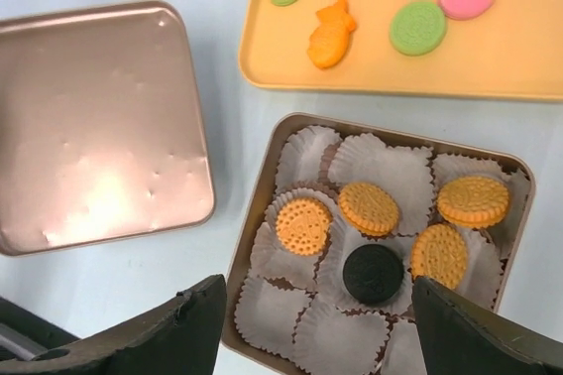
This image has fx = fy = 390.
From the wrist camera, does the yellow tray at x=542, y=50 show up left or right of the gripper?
I'd say right.

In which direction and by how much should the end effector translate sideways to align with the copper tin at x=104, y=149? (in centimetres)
About 17.9 centimetres to the left, I think.

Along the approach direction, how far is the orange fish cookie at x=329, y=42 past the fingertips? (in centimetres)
24.9 centimetres.

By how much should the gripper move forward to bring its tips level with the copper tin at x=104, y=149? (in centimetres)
Roughly 17.9 centimetres ahead of the tips.

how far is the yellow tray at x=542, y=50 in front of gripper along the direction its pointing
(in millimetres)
203 millimetres or so.

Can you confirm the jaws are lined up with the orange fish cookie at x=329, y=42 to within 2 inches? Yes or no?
yes

